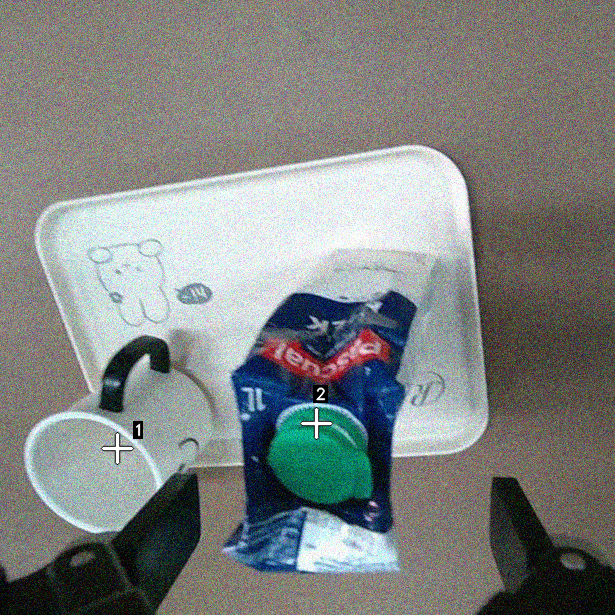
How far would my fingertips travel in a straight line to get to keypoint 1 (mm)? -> 278 mm.
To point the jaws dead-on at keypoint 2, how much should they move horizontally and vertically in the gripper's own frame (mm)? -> 10 mm left, 25 mm up.
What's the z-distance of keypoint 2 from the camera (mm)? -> 155 mm.
